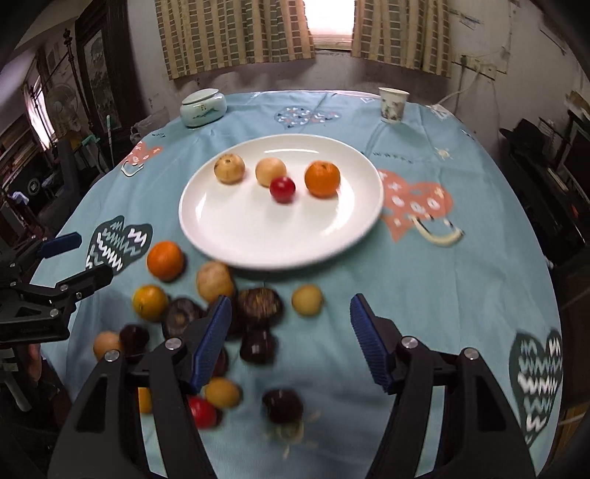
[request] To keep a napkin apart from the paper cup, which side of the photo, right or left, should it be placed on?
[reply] left
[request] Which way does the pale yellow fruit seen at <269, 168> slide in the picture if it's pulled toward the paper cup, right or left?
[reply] right
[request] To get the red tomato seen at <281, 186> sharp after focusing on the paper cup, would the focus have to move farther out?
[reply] no
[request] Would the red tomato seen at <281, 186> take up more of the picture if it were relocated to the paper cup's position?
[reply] no
